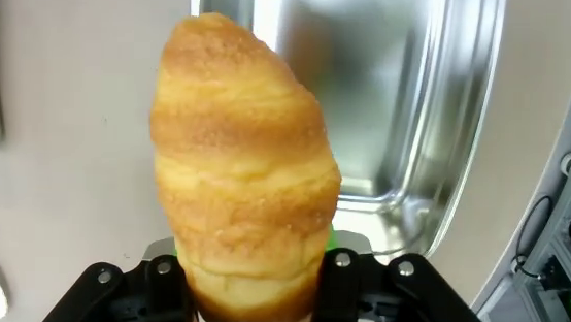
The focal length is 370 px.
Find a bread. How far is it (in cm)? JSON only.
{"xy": [244, 187], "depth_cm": 9.0}
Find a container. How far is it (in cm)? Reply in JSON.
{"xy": [455, 31], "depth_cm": 16.6}
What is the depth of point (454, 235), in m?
0.228
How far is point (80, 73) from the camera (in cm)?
22.2
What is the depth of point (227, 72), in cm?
9.2
